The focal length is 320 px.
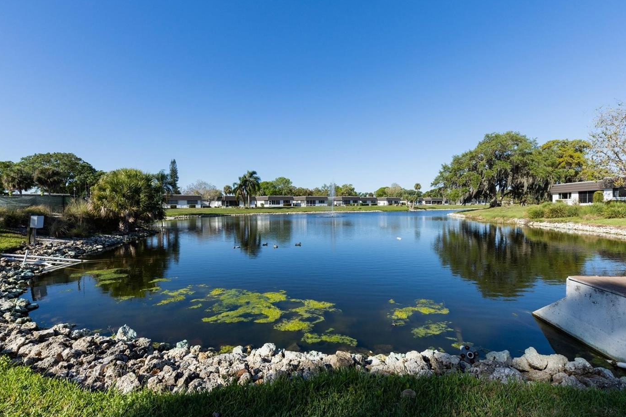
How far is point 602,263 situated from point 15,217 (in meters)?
30.7

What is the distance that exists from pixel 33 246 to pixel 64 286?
7314 millimetres

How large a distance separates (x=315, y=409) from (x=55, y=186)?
64895 millimetres

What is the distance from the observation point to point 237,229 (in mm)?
32812

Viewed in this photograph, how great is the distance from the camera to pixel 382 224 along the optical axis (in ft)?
128

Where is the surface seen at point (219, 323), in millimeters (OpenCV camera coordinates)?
(-2270, 2804, 7566)

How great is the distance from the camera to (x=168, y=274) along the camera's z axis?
13.0 m

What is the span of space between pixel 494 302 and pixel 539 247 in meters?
12.7

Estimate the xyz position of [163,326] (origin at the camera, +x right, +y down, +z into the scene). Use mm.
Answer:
(-3562, 2821, 7393)

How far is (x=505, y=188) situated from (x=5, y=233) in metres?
61.5

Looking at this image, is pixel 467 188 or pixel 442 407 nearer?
pixel 442 407

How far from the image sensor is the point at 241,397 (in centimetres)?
333

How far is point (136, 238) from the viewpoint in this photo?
2462cm

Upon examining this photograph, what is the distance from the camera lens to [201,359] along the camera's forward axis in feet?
16.6

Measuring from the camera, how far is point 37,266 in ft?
42.4

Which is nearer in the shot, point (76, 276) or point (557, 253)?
point (76, 276)

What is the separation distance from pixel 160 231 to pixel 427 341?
3017 cm

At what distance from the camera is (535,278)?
457 inches

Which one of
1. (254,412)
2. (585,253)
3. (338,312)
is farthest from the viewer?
(585,253)

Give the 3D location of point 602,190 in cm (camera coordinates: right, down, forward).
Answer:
(3581, -223, 4034)

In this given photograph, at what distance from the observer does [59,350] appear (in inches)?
188

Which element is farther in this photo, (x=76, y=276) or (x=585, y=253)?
(x=585, y=253)

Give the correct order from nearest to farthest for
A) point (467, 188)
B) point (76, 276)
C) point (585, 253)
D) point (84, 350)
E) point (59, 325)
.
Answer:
point (84, 350) → point (59, 325) → point (76, 276) → point (585, 253) → point (467, 188)
